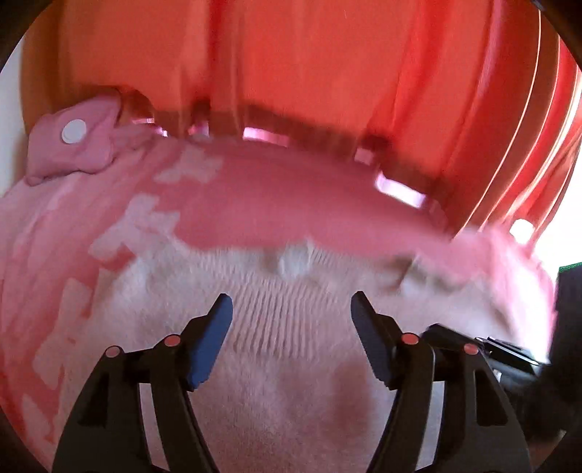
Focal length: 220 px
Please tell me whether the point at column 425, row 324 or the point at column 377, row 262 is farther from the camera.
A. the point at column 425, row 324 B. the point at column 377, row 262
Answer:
B.
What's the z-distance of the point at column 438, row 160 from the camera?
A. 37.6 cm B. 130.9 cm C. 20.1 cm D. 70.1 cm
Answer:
A.
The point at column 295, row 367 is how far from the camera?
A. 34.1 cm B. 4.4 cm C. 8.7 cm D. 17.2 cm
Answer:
D.
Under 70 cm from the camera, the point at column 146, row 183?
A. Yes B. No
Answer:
A.
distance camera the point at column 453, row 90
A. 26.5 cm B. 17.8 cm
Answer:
A.
